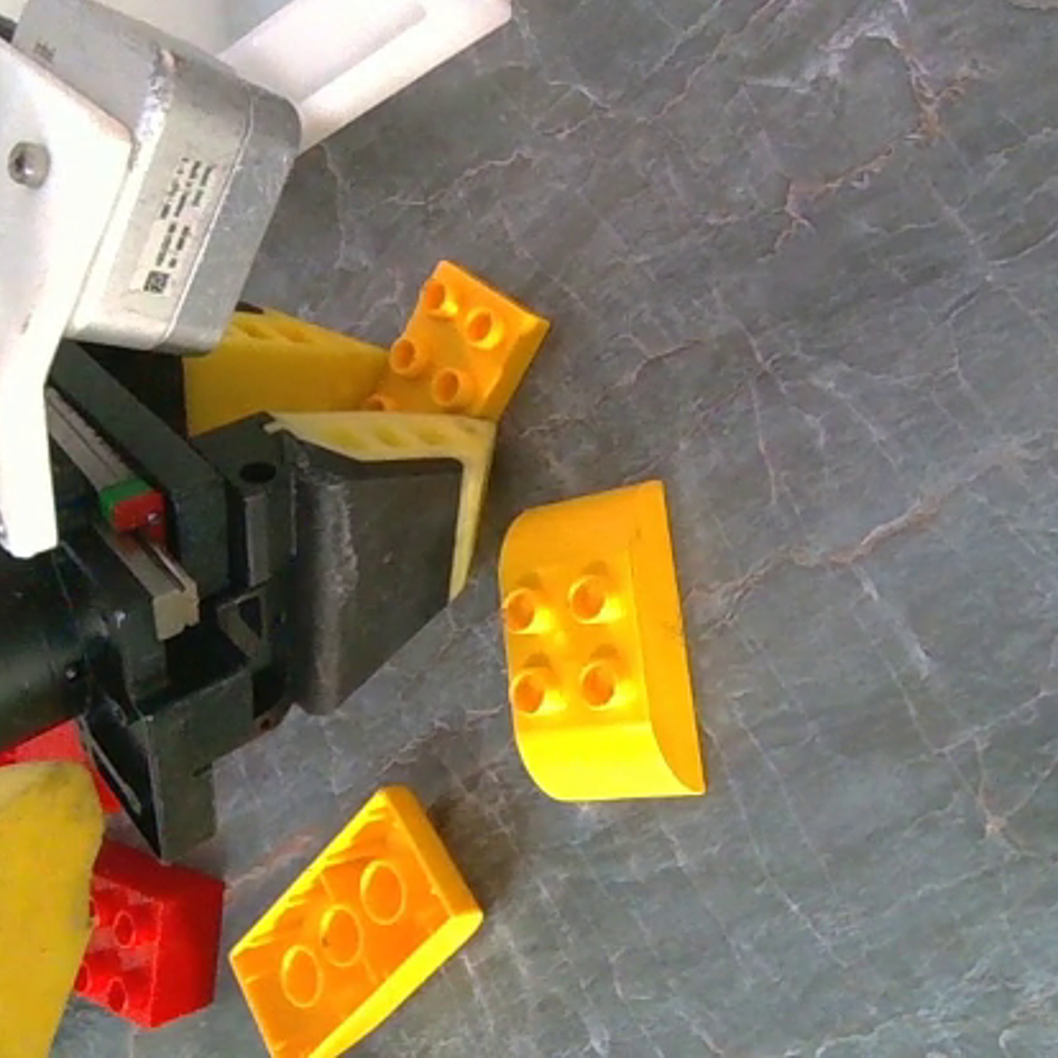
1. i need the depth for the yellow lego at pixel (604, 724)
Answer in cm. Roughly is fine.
19 centimetres
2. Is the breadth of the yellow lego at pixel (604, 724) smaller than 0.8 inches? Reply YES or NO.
NO
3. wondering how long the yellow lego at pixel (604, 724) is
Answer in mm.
60 millimetres
